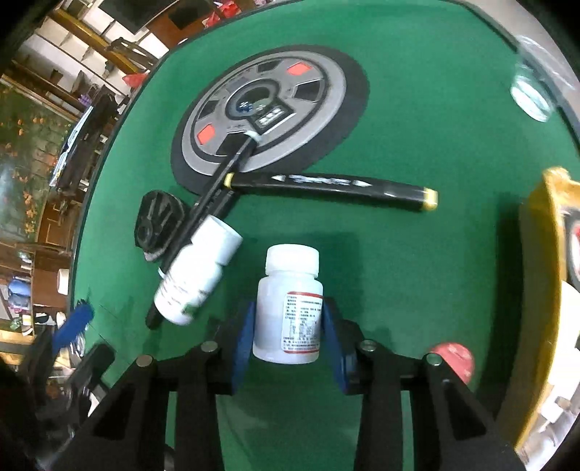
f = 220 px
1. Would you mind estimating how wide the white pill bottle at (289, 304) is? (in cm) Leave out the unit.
3.2
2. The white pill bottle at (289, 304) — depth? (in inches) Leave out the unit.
4.0
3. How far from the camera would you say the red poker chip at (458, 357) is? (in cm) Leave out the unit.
9.2
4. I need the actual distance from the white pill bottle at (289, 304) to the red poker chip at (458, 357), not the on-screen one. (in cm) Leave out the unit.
11.0
